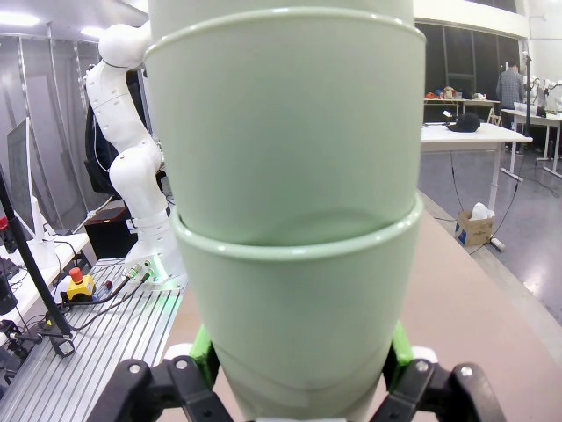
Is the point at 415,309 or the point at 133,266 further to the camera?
the point at 133,266

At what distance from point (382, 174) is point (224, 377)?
43.2cm

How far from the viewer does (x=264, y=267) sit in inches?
2.68

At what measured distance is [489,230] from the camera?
2.069 m

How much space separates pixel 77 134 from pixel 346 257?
15.023 feet

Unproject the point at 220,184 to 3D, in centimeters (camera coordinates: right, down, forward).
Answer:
(-1.3, -0.8, 6.5)

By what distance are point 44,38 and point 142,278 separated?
3.840 m

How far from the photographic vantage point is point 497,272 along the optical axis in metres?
1.831

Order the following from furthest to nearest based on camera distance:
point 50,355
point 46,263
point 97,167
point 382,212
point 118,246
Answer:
point 97,167
point 118,246
point 46,263
point 50,355
point 382,212

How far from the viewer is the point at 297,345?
8.0cm

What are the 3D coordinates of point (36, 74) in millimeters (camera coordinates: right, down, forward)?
(-2827, -1705, 2545)

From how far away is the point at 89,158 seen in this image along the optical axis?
2.506 metres

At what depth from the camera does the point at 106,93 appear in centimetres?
65.8

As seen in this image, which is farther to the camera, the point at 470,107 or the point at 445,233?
the point at 470,107

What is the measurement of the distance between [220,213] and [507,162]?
5175mm

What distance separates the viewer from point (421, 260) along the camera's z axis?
24.04 inches

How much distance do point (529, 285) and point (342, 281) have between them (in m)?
2.328

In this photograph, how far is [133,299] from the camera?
82.0 cm

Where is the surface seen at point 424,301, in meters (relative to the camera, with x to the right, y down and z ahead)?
(0.248, 0.138, 0.498)

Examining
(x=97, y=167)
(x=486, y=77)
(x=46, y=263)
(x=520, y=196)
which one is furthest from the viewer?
(x=486, y=77)

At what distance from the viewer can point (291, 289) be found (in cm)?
7.0

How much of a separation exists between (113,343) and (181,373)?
741mm

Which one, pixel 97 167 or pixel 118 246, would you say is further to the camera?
pixel 97 167
